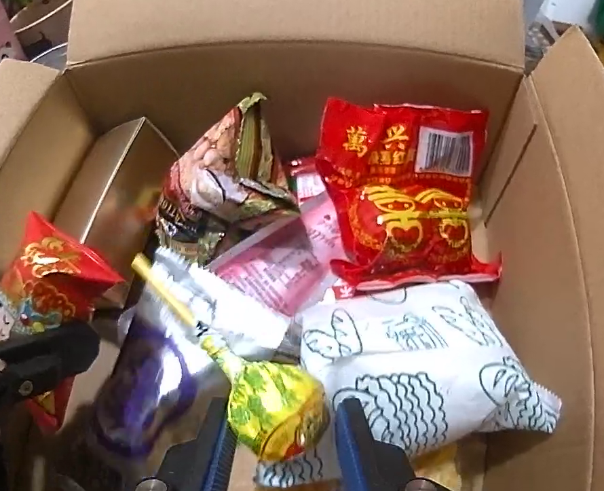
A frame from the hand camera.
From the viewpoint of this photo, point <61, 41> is 295 mm away.
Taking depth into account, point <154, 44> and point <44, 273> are 125 mm apart.
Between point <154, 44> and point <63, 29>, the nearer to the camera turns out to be point <154, 44>.
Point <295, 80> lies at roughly 188 mm from the camera.
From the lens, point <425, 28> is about 160 mm away.
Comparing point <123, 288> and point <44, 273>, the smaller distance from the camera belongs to point <44, 273>.
